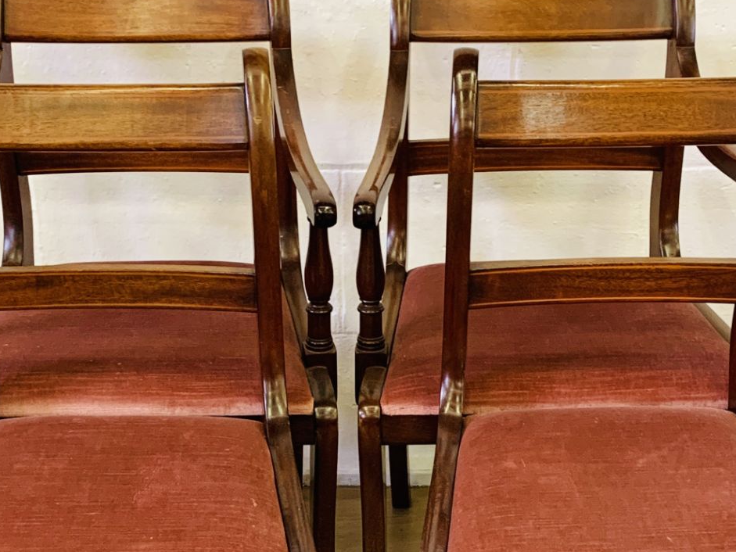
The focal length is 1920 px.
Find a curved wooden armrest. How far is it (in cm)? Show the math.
Pixel: (299, 145)
Opposite edges: (274, 48), (324, 229)
Size in pixels = sqrt((324 - 274)**2 + (229 - 48)**2) = 188 px
Physical size ~ 22.6 cm
Depth = focal length * physical size / size in pixels = 1920 * 22.6 / 188 = 230.8 cm
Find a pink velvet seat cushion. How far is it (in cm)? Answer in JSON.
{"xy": [87, 534], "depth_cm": 188.4}
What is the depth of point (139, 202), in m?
2.739
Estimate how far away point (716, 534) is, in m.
1.892
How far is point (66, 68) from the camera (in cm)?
264.5
